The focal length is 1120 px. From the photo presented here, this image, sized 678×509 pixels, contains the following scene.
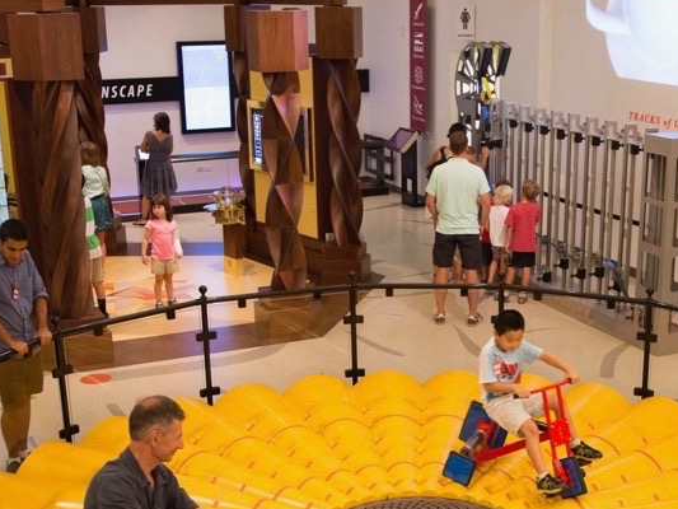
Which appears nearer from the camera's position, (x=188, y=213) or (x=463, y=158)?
(x=463, y=158)

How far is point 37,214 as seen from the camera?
32.9ft

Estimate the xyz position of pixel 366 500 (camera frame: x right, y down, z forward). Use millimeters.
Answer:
(161, 1434, 6466)

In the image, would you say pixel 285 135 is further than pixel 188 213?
No

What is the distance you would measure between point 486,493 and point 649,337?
1946 millimetres

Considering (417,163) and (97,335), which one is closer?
(97,335)

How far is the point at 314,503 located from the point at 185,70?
43.5 feet

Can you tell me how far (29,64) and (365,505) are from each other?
17.0ft

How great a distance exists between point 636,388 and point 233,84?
12.4 metres

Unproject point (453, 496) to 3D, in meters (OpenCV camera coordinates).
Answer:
(0.67, 1.43, 6.51)

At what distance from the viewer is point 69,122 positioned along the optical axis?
9849 millimetres

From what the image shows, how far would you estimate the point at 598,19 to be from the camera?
1259 cm

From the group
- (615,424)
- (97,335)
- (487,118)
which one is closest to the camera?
(615,424)

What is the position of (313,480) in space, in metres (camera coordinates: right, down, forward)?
(-0.15, 1.36, 6.70)

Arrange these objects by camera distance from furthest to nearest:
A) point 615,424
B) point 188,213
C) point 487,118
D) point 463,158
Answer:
point 188,213
point 487,118
point 463,158
point 615,424

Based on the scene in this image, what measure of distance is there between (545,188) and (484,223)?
1060 mm

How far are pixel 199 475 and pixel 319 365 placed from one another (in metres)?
2.14

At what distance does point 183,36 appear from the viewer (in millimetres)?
18656

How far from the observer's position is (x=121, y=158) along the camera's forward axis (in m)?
18.5

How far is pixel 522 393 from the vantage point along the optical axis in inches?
255

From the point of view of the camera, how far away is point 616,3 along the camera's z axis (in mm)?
12252

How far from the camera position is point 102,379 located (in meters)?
8.46

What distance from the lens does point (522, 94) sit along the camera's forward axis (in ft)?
46.5
